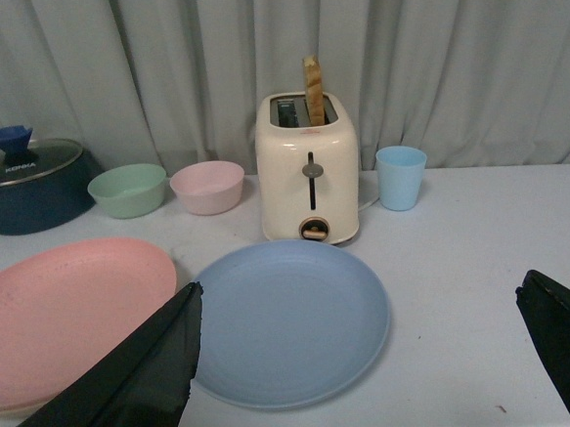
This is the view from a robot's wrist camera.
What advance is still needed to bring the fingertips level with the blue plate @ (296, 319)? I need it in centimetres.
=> 22.8 centimetres.
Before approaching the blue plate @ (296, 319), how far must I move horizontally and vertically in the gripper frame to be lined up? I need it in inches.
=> 1.1 inches to the left, 10.3 inches down.
